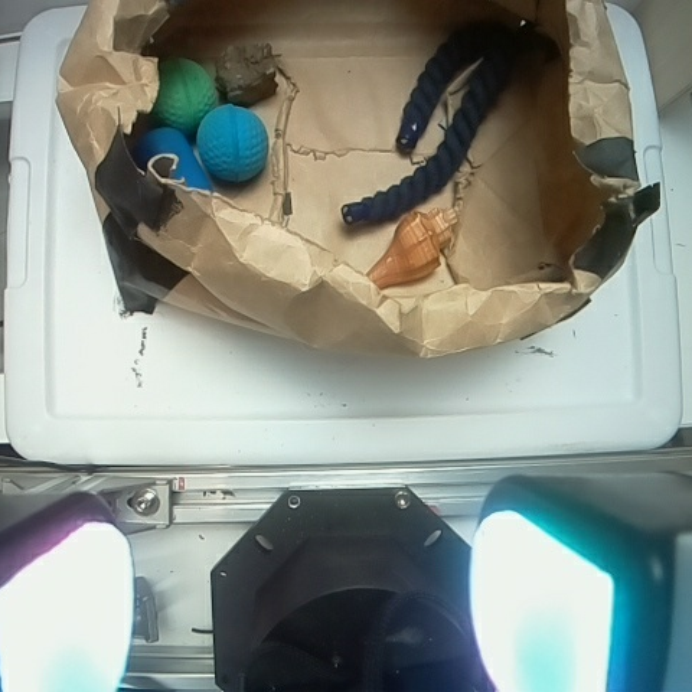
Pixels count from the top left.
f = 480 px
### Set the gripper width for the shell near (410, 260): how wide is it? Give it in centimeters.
2.8

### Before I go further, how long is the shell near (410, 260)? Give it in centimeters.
4.8

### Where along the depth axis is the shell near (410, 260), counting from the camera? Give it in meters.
0.261

